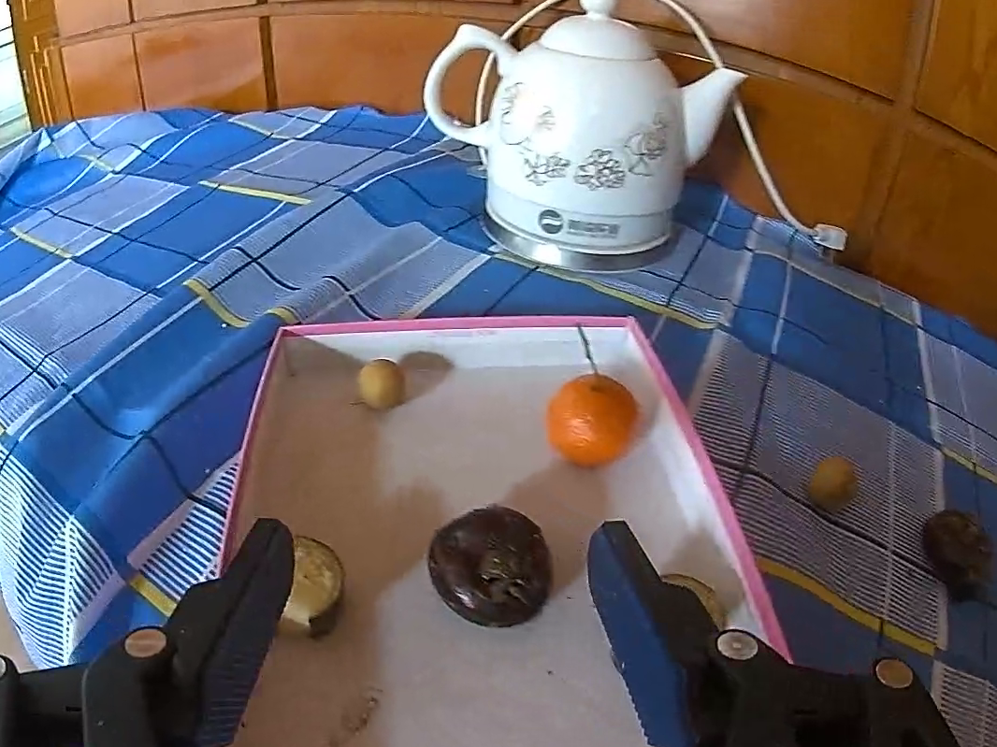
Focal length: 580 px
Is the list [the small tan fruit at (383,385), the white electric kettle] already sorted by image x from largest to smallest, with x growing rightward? No
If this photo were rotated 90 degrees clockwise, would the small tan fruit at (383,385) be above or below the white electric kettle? Above
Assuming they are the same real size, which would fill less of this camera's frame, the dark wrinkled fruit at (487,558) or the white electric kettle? The white electric kettle
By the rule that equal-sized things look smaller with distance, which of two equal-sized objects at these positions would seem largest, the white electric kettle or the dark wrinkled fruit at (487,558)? The dark wrinkled fruit
